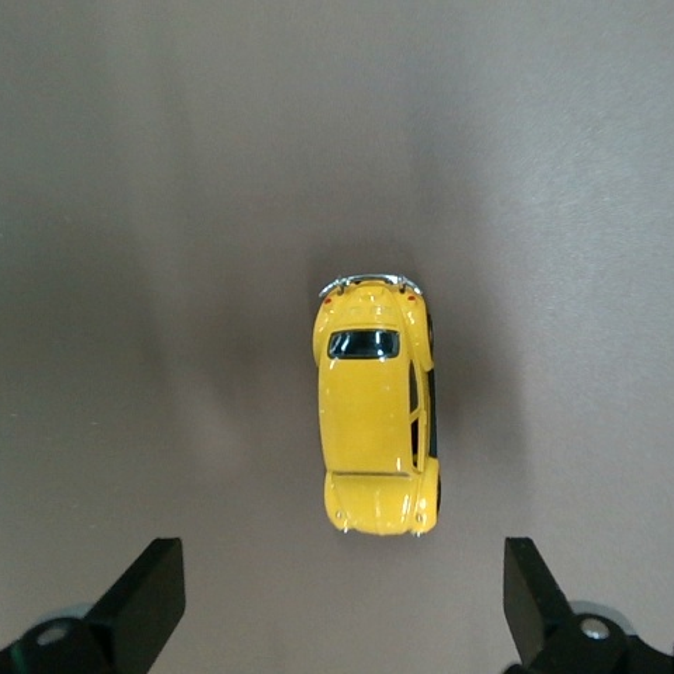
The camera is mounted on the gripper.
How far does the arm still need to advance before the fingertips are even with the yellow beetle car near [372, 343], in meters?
0.037 m
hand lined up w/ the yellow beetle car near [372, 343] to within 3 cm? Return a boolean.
False
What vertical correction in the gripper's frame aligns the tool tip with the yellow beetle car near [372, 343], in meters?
Up: 0.059 m
